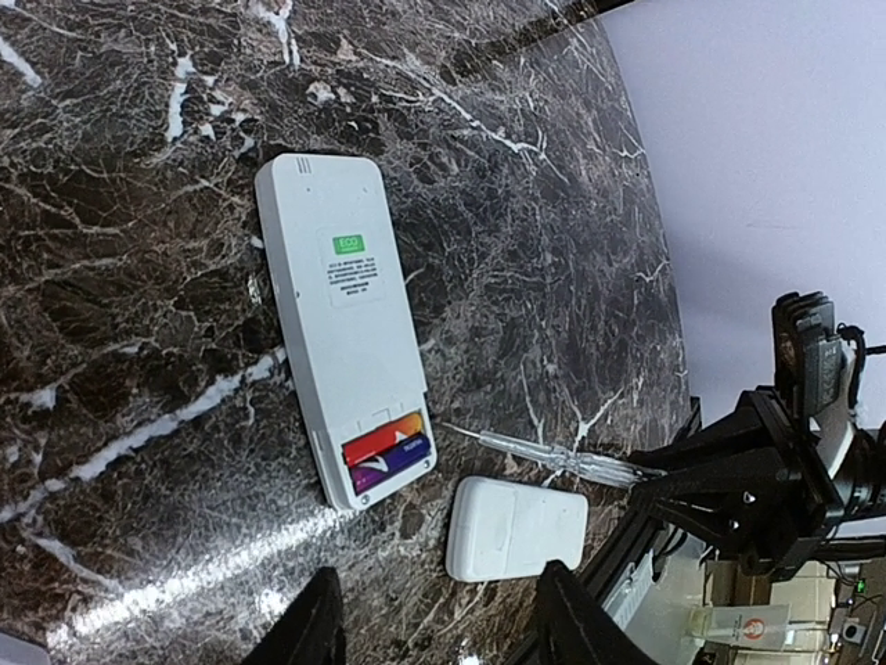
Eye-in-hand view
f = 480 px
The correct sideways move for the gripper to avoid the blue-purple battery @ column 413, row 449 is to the right.
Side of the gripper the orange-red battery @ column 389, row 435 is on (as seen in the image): left
